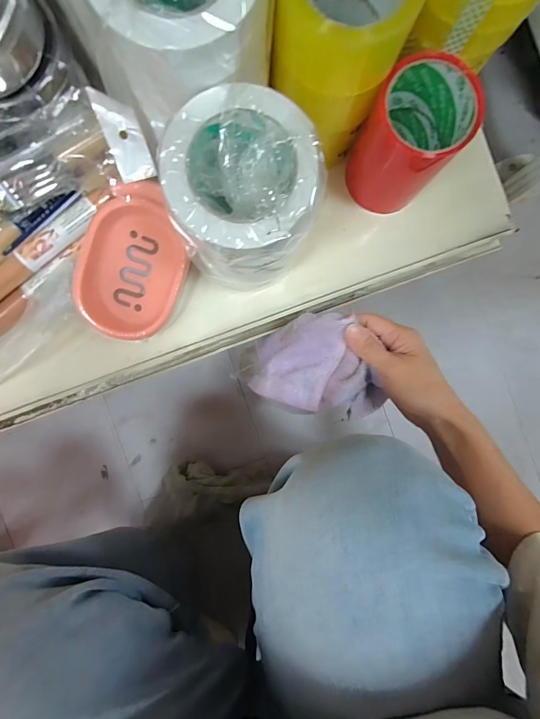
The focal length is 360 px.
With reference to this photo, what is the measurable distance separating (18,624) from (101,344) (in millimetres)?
262

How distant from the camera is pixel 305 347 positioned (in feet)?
1.24

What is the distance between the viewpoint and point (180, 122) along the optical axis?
250mm

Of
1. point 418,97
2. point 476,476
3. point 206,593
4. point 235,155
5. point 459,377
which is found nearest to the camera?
point 235,155

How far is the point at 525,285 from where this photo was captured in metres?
0.58

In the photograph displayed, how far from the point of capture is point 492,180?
424 millimetres

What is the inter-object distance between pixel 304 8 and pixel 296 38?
0.076 feet

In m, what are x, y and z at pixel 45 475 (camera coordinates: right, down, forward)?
(-0.348, 0.180, 0.557)

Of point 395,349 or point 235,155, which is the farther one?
point 395,349

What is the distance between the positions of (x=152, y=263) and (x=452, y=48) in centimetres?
33.0

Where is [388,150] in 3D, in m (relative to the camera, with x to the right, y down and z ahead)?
(0.109, -0.192, 0.330)

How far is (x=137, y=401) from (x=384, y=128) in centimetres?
47.6

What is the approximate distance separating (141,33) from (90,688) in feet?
1.33

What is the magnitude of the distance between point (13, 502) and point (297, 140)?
63.5 centimetres

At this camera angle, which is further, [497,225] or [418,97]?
[497,225]

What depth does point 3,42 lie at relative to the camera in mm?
275

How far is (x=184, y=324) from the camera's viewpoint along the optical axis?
1.371ft

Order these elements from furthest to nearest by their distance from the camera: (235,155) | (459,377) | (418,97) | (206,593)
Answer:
(459,377), (206,593), (418,97), (235,155)

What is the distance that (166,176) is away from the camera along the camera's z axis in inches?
9.87

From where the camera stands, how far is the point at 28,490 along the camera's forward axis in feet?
1.83

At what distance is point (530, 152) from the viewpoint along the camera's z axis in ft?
1.89

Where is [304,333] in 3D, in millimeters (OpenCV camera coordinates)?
(36, -27, 375)
